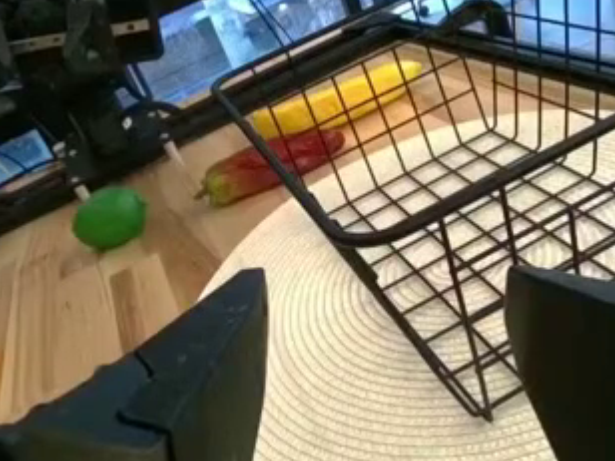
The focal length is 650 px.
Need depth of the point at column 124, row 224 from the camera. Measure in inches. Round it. The depth is 23in.
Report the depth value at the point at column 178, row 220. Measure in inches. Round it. 23in from the camera.
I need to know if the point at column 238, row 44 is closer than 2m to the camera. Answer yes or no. no
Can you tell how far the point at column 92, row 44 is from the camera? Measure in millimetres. Looks like 549mm.
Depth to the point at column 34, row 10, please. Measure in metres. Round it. Maybe 0.53m.
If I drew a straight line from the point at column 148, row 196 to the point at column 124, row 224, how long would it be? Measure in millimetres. That's roughly 86mm.
